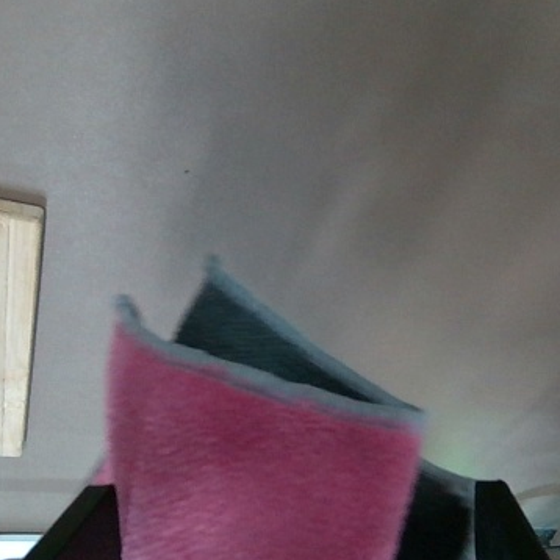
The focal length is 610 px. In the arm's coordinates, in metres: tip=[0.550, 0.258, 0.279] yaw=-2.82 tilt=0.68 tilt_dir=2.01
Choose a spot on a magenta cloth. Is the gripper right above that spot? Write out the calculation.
Magenta cloth: at (263, 485)
Spot straight below the gripper: (298, 488)
Offset right in the picture ≈ -0.009 m
Offset up in the picture ≈ 0.007 m
Picture right, in the arm's axes = (cos(yaw), sin(yaw)) = (cos(-2.82), sin(-2.82)) = (-0.949, -0.316)
Picture up, in the arm's axes = (-sin(yaw), cos(yaw)) = (0.316, -0.949)
Move = offset right · picture right + offset up · picture up = -0.009 · (-0.949, -0.316) + 0.007 · (0.316, -0.949) = (0.011, -0.004) m
New position = tip + move = (0.550, 0.258) + (0.011, -0.004) = (0.561, 0.254) m
Distance to move = √(0.011² + (-0.004)²) = 0.012 m
Lined up (within 0.02 m)? 0.012 < 0.02, so yes
